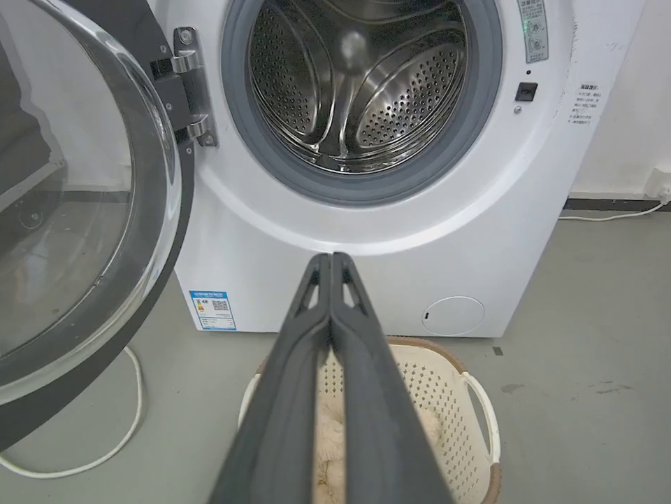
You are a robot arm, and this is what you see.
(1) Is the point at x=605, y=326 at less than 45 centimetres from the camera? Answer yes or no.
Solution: no
